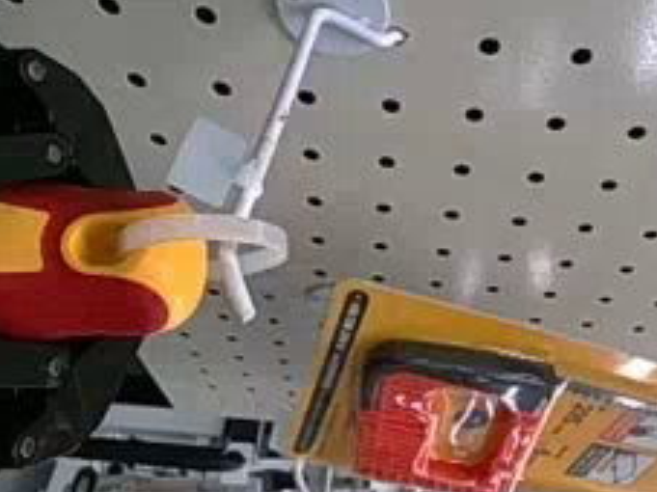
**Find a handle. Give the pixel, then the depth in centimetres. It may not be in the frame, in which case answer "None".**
(x=7, y=256), 11.3 centimetres

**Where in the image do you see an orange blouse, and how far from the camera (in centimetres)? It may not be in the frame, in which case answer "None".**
None

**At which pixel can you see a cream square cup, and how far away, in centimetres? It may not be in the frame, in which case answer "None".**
None

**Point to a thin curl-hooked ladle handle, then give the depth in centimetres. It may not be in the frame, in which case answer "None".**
None

